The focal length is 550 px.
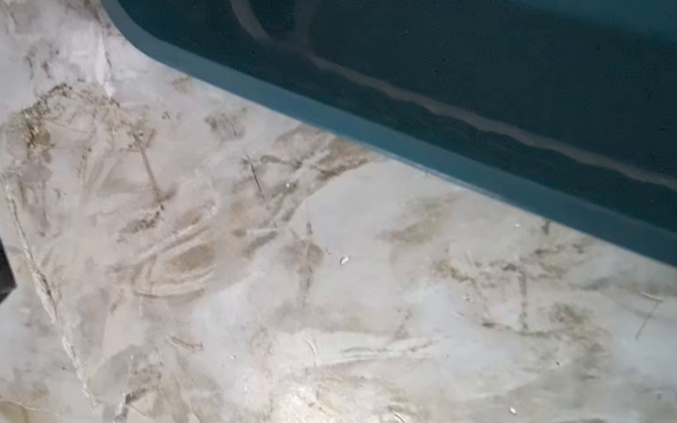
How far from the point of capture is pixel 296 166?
0.702 feet

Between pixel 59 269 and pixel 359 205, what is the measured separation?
0.545 ft

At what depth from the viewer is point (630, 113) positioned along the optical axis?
169 millimetres

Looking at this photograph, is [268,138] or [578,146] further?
[268,138]

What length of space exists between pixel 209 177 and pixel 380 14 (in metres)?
0.090

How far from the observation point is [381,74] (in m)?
0.197

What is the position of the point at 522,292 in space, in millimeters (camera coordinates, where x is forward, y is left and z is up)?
(181, -58, -25)

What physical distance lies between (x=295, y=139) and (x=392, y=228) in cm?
5.0

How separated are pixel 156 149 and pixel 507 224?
15.0cm

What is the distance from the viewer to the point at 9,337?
0.930 ft

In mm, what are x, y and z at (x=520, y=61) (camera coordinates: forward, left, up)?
(180, -54, 41)

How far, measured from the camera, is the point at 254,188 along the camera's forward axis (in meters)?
0.221

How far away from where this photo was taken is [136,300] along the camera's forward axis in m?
0.245

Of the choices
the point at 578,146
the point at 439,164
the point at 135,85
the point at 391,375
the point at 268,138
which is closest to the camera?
the point at 439,164

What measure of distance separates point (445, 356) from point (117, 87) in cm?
18.1

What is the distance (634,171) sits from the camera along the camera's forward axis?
167 millimetres

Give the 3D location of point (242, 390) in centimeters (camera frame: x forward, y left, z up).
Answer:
(22.2, 4.1, -7.2)

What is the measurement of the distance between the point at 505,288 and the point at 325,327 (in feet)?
0.219

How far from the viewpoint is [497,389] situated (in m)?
0.183

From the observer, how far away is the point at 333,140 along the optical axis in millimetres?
208

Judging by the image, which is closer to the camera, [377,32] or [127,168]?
[377,32]

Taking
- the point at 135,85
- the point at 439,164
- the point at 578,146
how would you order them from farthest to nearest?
the point at 135,85 → the point at 578,146 → the point at 439,164

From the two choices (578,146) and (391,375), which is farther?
(391,375)
